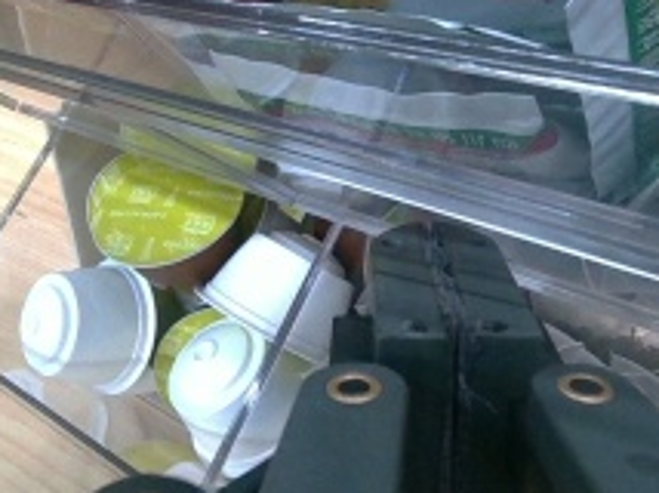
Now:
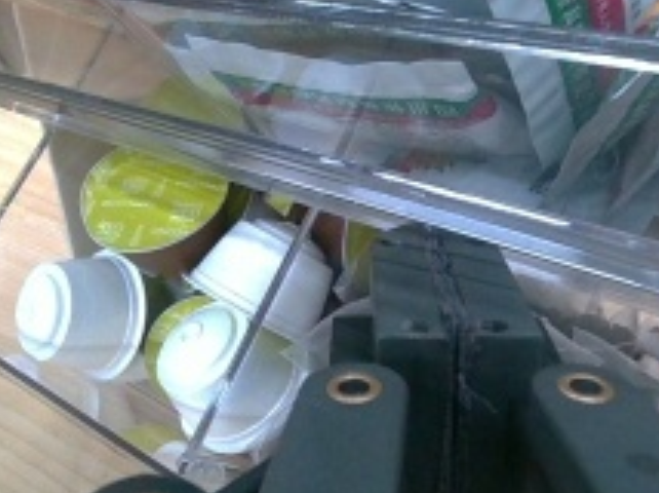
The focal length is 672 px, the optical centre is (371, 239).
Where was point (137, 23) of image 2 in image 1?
[154, 35]
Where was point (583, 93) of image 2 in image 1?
[653, 128]
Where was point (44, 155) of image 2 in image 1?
[51, 155]
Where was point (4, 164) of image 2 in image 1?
[8, 160]
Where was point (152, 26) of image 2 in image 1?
[171, 39]
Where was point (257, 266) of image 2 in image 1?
[275, 284]
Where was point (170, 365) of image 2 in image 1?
[183, 384]
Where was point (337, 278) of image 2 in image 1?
[358, 296]
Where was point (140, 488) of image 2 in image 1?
on the gripper
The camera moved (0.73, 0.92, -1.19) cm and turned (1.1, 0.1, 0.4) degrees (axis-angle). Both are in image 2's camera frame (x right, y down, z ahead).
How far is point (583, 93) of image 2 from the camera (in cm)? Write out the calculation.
In image 1: (653, 128)
Lens distortion: small
Without the rotation = (653, 128) rotated by (-1.1, -0.1, -0.4) degrees = (650, 139)
Disparity in x = 650 - 583 = 67 px
Pixels from centre = 650 - 371 = 279 px
Depth = (focal length × move right - pixels from centre × move ahead) / disparity = (672 × 0.73 - 279 × (-1.19)) / 67 = (490.56 - (-332.01)) / 67 = 822.57 / 67 = 12.3 cm
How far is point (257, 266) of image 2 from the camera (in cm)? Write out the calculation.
In image 1: (275, 284)
Lens distortion: small
Without the rotation = (275, 284) rotated by (-1.1, -0.1, -0.4) degrees = (274, 298)
Disparity in y = 298 - 266 = 32 px
Pixels from centre = 298 - 239 = 59 px
Depth = (focal length × move down - pixels from centre × move ahead) / disparity = (672 × 0.92 - 59 × (-1.19)) / 32 = (618.24 - (-70.21)) / 32 = 688.45 / 32 = 21.5 cm
